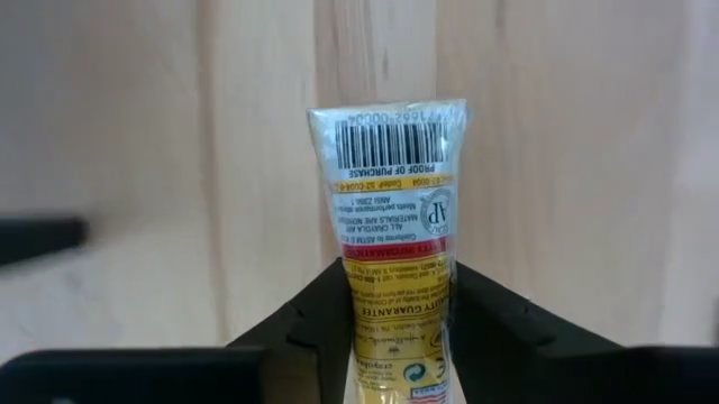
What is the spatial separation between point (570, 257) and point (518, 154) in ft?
0.17

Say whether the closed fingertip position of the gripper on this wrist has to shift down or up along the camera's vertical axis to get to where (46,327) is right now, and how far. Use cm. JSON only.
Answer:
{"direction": "down", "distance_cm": 3.6}

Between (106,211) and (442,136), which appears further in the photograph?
(106,211)

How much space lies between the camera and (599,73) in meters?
0.15

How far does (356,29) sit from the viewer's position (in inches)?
5.74

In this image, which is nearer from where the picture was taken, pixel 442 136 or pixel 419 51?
pixel 442 136

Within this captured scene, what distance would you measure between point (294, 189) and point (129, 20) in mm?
95

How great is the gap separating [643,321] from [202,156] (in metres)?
0.21

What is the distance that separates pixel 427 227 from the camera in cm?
8.2

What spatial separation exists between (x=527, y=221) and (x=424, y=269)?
0.09m

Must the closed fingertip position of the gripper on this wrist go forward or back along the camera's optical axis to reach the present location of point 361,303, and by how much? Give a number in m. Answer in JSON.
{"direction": "back", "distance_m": 0.023}

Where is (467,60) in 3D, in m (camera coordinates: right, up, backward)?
(0.042, 0.059, -0.145)

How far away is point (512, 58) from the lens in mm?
145

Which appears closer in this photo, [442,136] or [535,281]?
[442,136]

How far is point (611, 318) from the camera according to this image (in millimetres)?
161

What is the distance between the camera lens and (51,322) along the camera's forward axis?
0.16 m

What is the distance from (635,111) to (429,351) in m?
0.14

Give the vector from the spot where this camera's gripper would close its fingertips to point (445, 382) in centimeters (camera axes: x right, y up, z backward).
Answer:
(1.1, -2.6, 1.7)

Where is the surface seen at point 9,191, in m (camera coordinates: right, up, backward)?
(-0.153, 0.006, -0.156)

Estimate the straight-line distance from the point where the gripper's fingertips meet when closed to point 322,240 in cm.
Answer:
5.4

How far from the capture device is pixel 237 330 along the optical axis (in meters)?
0.16

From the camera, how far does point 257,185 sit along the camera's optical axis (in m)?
0.15

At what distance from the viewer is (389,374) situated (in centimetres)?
8.9

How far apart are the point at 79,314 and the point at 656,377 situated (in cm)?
20.5

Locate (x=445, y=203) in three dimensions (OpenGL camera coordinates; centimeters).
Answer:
(1.9, 0.1, -8.3)
